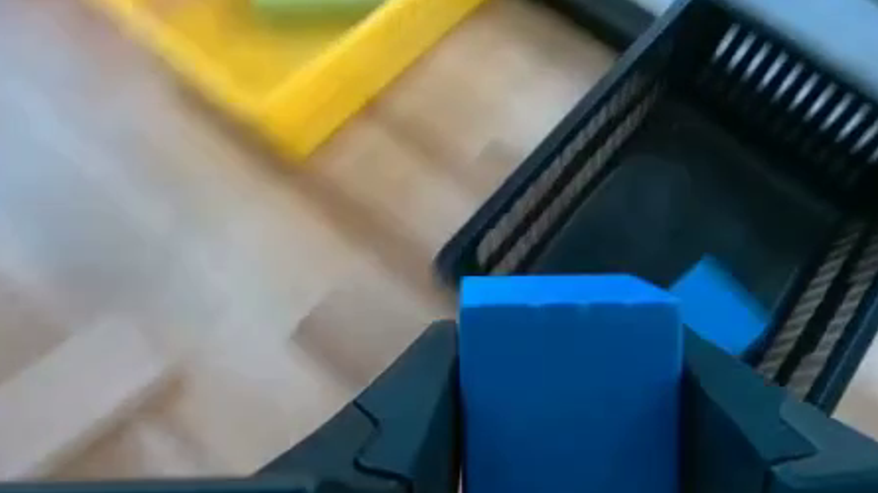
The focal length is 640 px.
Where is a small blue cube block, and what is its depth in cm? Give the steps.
Position in the image: (569, 397)
Opposite edges: (460, 400), (679, 400)
Apparent span = 679 - 460 = 219 px
Physical span: about 2.9 cm
Depth = focal length * physical span / apparent span = 640 * 2.9 / 219 = 8.5 cm
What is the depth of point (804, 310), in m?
0.23
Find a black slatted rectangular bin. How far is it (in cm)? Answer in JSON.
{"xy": [835, 178], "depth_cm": 24.7}
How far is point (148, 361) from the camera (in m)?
0.21
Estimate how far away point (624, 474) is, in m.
0.09
